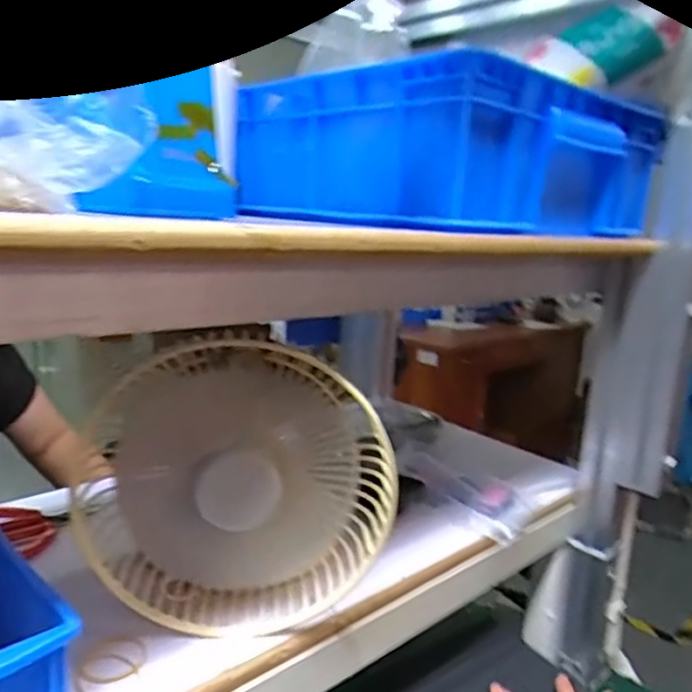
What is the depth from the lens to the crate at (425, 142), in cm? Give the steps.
Opposite edges: (236, 128), (664, 144)
True size across the line of sight ≈ 38.1 cm
Size in pixels = √((664 − 236)² + (144 − 128)²) = 428 px
Focal length ≈ 630 px
Distance from the camera = focal length × true size ÷ size in pixels = 630 × 38.1 ÷ 428 = 56.1 cm
